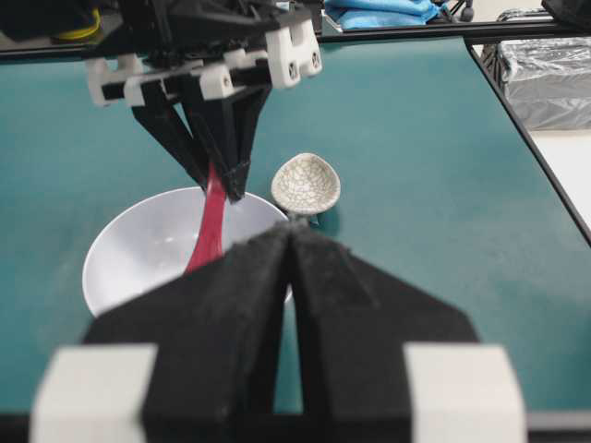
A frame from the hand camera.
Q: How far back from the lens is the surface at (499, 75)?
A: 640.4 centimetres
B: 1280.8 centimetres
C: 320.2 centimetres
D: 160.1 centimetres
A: D
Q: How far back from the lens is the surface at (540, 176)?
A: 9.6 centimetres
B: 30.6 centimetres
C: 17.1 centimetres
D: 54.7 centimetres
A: D
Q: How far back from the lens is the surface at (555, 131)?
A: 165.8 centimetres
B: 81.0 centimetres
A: A
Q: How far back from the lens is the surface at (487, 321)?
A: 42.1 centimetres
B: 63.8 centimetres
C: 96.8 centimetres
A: A
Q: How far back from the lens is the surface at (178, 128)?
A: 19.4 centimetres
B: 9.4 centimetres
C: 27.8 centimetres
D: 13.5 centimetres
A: C
